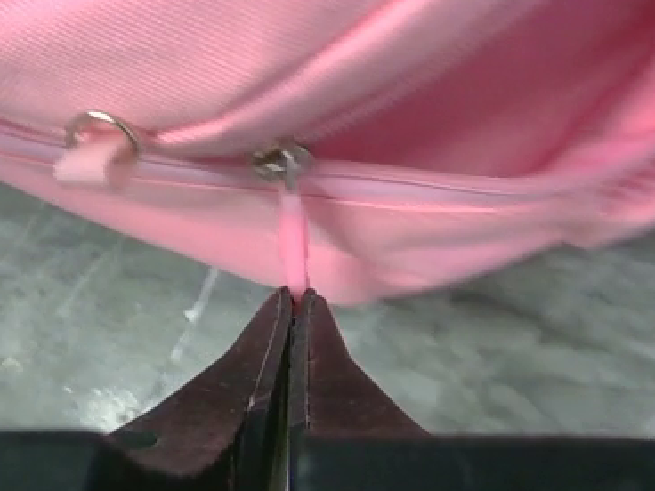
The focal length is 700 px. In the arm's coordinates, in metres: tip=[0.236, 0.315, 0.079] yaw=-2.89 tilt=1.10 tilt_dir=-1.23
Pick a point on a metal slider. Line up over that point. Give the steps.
Metal slider: at (278, 162)
Going straight down, the gripper lands at: (347, 335)
Gap right in the image ≈ 0.001 m
Gap up in the image ≈ 0.028 m
Image right, in the arm's axes = (cos(yaw), sin(yaw)) = (cos(-2.89), sin(-2.89)) = (-0.969, -0.249)
Image up, in the arm's axes = (-sin(yaw), cos(yaw)) = (0.249, -0.969)
Move = gap right * image right + gap up * image up = 0.001 * (-0.969, -0.249) + 0.028 * (0.249, -0.969) = (0.006, -0.027) m
Goal = tip + move = (0.236, 0.315) + (0.006, -0.027) = (0.242, 0.288) m
Distance to move = sqrt(0.006^2 + (-0.027)^2) = 0.028 m
Lined up before the move (within 0.02 m)? 0.028 >= 0.02, so no
